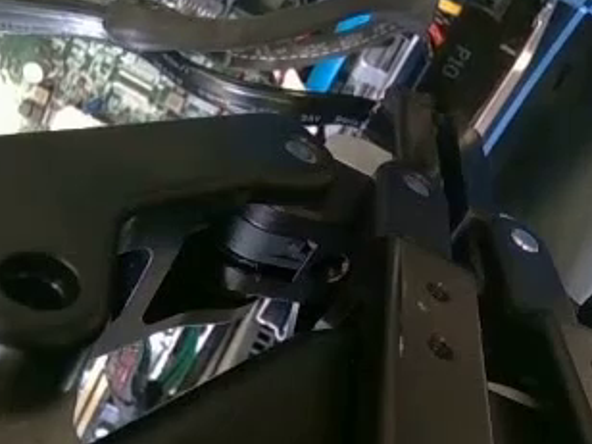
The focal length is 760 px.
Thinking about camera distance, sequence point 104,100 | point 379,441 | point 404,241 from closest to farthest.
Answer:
point 379,441 → point 404,241 → point 104,100

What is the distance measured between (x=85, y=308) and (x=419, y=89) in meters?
0.107

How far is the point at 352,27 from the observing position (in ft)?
0.514

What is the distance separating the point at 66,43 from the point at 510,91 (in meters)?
0.212

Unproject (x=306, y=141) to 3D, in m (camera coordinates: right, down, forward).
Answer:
(0.002, -0.013, 0.118)

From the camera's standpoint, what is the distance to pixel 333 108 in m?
0.151

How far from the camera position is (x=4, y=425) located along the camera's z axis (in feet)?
0.240

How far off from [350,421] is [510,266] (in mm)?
46

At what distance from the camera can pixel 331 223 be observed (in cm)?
11.0

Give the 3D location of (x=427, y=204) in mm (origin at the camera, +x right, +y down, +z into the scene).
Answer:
(20, -3, 116)

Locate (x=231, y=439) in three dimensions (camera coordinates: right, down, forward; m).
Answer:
(-0.006, 0.020, 0.075)

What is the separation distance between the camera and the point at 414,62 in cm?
16.4

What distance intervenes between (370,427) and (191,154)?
0.045m

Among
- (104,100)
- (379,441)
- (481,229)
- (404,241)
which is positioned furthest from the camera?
(104,100)

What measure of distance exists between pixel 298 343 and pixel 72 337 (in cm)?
2.7

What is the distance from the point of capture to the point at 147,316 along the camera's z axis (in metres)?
0.102

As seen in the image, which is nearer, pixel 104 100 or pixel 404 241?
pixel 404 241

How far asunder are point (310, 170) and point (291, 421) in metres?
0.044

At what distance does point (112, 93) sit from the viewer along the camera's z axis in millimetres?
325

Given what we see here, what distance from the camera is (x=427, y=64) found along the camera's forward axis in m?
0.164

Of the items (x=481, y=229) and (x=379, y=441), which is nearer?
(x=379, y=441)

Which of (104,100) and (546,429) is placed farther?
(104,100)

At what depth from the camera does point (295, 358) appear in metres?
0.087
